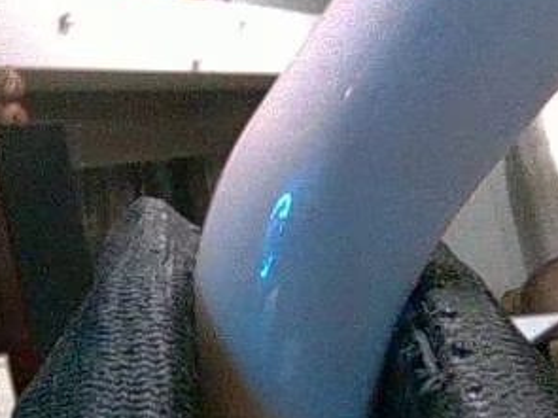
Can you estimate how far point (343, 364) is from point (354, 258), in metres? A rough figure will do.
0.01 m
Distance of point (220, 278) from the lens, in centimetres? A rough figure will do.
7 cm
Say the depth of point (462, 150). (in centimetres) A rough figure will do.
7 cm
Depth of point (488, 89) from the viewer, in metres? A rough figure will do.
0.07 m
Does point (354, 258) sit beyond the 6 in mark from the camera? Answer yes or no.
No
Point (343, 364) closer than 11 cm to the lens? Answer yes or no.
Yes
